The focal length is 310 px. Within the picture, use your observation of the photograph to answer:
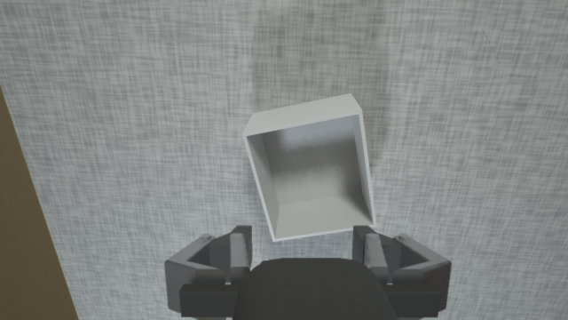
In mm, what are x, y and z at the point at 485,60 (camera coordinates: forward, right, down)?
(296, 190, -94)

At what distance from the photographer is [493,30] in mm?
286

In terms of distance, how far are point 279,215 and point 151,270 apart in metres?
0.210

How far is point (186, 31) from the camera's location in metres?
0.302

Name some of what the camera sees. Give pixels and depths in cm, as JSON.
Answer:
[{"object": "bin", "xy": [311, 167], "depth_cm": 34.8}]

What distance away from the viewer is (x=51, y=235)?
16.22 inches

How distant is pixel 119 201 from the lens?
38.5cm

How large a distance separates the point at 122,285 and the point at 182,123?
0.872 ft

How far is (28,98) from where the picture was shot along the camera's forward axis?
1.110ft

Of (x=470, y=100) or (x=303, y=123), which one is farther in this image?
(x=470, y=100)

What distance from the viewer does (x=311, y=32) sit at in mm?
296

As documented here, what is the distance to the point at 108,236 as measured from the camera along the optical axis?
1.336 ft

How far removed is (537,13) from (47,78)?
0.476m

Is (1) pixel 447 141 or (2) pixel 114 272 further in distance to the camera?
(2) pixel 114 272

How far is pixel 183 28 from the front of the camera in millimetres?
301

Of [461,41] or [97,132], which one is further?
[97,132]

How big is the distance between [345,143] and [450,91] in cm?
11.3

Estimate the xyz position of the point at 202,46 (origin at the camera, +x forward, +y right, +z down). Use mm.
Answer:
(307, -79, -110)
